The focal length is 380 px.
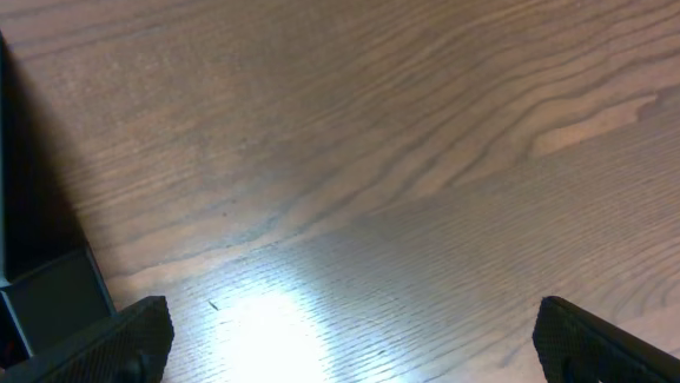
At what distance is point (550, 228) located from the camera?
1.083 feet

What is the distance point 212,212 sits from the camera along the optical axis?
31.0 centimetres

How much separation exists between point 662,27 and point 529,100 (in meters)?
0.13

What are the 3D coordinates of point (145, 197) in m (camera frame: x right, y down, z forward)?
(-0.153, 0.005, 0.305)

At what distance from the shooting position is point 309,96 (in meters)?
0.30

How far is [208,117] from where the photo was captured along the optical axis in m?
0.30

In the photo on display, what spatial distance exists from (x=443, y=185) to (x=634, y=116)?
177 mm

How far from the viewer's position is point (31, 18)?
0.916ft

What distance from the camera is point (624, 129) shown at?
12.59 inches

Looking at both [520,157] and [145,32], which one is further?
[520,157]

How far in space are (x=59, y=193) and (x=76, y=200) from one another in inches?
0.51

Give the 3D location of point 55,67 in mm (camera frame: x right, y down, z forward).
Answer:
(-210, -92, 286)

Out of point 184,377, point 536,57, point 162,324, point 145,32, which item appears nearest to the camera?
point 162,324

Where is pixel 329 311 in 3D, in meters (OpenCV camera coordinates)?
(-0.009, 0.103, 0.329)

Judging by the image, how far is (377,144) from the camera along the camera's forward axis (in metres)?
0.31

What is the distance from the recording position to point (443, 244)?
32.6 centimetres

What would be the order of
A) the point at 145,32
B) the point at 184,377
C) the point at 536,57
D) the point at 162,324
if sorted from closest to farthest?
the point at 162,324
the point at 145,32
the point at 536,57
the point at 184,377

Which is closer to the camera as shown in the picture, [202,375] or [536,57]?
[536,57]

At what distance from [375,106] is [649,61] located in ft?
0.78

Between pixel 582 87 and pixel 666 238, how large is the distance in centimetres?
16.4

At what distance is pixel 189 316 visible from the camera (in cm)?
32.2

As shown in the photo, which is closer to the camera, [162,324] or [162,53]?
[162,324]

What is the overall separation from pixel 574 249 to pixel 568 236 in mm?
14
